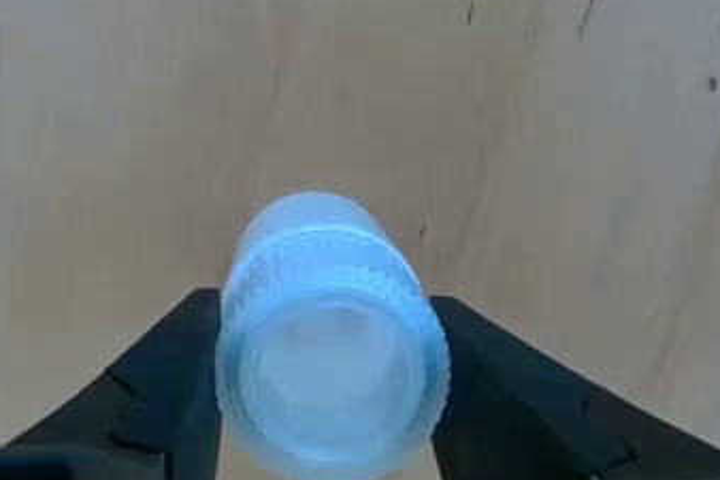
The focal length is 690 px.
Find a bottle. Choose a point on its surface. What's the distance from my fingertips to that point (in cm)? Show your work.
Where the fingertips would meet: at (336, 331), depth ~ 11.0 cm
Bottle: at (331, 355), depth ~ 8.6 cm
Forward = object depth - fingertip depth = 8.6 - 11.0 = -2.4 cm
Right of the fingertips ~ -0.3 cm
Down from the fingertips ~ -0.1 cm
Straight-line distance = sqrt(forward**2 + right**2 + down**2) = sqrt((-2.4)**2 + (-0.3)**2 + (-0.1)**2) = 2.4 cm
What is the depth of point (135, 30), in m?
0.139
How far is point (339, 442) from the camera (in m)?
0.087
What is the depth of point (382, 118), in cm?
14.2
